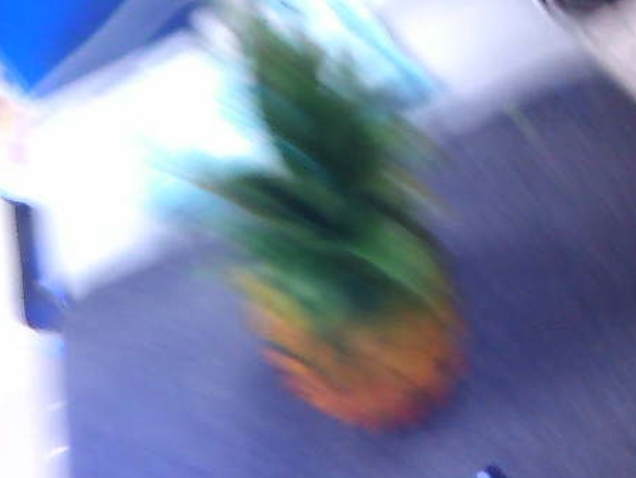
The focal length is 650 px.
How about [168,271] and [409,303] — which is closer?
[409,303]

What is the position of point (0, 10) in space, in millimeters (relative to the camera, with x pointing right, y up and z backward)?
(-280, 201, -559)

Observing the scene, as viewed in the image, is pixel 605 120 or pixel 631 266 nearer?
pixel 631 266

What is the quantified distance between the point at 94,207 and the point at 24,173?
106 millimetres

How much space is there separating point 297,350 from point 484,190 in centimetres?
19.5

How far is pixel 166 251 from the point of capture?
1.523 ft

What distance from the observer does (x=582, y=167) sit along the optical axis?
0.409m

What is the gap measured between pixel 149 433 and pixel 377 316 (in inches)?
7.26

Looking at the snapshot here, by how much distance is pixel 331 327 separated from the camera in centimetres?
27.0

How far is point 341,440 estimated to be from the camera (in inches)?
13.80

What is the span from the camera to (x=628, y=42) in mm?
450

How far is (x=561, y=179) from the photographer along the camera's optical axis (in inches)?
16.06

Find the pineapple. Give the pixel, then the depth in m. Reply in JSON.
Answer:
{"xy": [361, 328], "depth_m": 0.274}

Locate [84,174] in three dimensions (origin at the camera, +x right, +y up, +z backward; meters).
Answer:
(-0.210, 0.058, -0.575)

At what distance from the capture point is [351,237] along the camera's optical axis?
0.241 metres

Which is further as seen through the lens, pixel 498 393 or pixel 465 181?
pixel 465 181

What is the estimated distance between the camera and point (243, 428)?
0.368 m

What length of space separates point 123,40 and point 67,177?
0.476 feet
